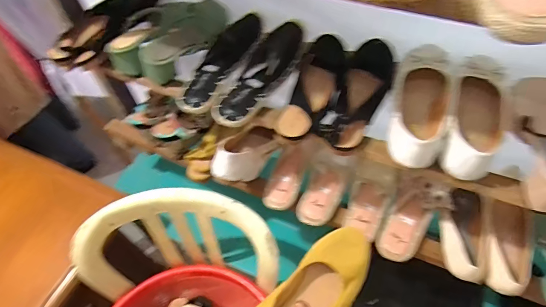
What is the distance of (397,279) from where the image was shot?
86.7cm

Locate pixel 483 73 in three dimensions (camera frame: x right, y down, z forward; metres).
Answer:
(0.328, -0.125, 0.530)

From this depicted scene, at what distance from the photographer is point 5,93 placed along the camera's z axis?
1060 mm

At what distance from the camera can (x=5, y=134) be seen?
1101 mm

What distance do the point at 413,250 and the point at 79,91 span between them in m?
1.06

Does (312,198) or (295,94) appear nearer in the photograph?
(295,94)

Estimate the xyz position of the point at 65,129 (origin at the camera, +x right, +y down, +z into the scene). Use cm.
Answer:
(-106.6, -12.1, 174.4)

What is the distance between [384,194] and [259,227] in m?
0.26

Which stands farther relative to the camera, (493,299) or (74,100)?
(74,100)

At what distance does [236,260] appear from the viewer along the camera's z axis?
34.14 inches

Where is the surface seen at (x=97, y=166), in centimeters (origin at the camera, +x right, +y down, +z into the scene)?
(-89.6, 6.4, 173.6)

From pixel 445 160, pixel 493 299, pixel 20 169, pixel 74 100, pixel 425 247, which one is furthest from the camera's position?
pixel 74 100

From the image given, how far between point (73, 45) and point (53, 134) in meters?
1.29

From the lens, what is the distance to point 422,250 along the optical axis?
64.0 cm

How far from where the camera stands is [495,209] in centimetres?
65.8

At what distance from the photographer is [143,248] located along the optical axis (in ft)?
5.01

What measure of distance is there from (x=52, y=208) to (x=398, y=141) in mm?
884

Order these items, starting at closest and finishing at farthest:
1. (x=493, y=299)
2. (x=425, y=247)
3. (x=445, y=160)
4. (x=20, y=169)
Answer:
(x=445, y=160), (x=425, y=247), (x=493, y=299), (x=20, y=169)

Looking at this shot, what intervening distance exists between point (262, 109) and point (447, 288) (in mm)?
608

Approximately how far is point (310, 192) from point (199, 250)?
34.6 centimetres

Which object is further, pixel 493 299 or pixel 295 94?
pixel 493 299

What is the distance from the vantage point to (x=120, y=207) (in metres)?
0.70

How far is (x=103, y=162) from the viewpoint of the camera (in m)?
1.73
